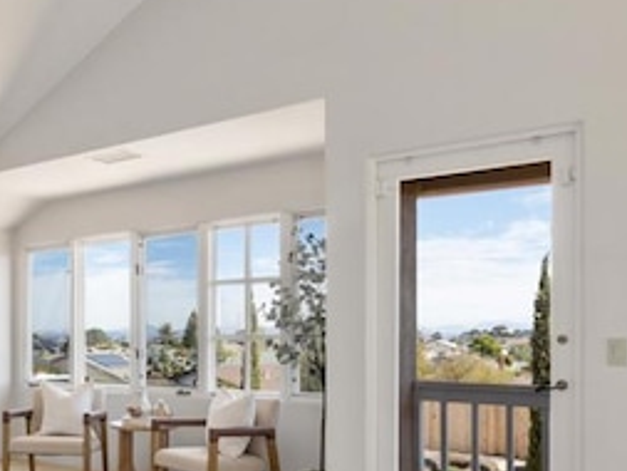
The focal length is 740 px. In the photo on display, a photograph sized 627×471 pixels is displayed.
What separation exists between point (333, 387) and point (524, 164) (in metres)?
1.40

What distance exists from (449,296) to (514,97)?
96 cm

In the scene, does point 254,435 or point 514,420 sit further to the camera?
point 254,435

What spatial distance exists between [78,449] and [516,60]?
3.78 meters

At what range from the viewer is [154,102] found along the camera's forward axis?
4.61m

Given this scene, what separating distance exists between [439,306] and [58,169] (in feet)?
9.94

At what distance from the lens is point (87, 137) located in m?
4.87

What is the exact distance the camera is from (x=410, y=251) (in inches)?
154

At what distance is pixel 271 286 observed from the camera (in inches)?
213

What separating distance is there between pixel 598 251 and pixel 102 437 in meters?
3.67

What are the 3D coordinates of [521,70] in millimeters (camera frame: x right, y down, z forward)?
(875, -698, 3605)

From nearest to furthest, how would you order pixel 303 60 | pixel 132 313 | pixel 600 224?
pixel 600 224, pixel 303 60, pixel 132 313

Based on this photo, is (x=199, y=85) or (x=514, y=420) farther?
(x=199, y=85)

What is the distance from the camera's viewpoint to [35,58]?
15.8 feet

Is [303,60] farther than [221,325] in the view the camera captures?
No

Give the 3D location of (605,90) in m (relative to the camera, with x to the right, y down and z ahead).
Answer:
(1.17, -0.57, 3.45)

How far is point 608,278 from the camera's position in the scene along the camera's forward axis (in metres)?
3.36

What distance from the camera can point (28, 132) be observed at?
17.0 ft

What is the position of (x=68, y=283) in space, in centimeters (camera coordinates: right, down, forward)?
(-220, 43, 634)

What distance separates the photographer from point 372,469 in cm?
373

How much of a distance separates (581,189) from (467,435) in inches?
49.6

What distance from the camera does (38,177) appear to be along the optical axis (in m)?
5.54

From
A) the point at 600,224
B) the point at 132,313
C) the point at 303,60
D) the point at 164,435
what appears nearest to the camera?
the point at 600,224
